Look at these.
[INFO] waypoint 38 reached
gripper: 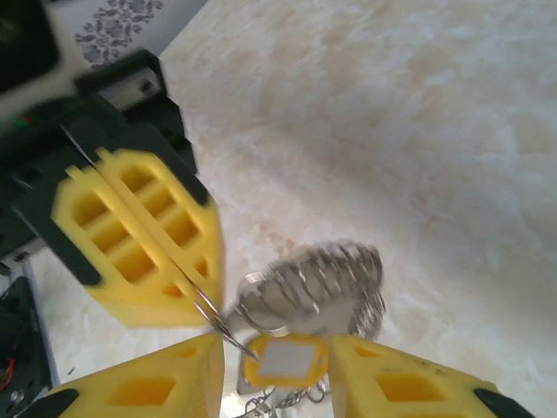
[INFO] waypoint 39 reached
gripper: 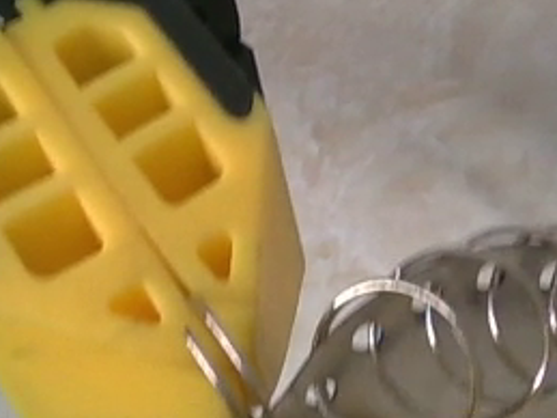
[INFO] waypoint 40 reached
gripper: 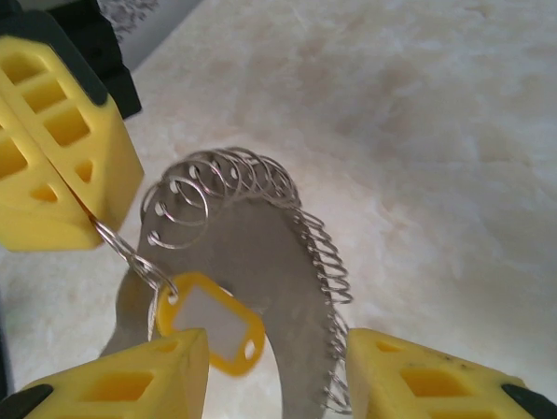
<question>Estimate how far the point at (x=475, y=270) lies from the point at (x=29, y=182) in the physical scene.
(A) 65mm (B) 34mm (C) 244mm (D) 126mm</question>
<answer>C</answer>
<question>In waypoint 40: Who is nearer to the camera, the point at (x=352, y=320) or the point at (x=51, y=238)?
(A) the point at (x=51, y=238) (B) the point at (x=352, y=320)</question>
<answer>A</answer>
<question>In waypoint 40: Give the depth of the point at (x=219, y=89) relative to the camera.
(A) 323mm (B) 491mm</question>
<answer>B</answer>
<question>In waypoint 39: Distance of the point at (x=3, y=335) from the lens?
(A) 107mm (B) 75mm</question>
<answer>A</answer>
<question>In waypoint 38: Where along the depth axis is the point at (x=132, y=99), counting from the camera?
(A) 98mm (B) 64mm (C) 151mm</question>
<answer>C</answer>
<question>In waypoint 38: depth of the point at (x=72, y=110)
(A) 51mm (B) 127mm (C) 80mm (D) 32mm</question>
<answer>B</answer>
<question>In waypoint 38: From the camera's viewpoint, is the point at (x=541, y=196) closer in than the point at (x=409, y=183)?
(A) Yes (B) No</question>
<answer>A</answer>
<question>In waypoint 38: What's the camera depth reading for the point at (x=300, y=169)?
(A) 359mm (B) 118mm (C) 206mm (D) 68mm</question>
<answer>A</answer>
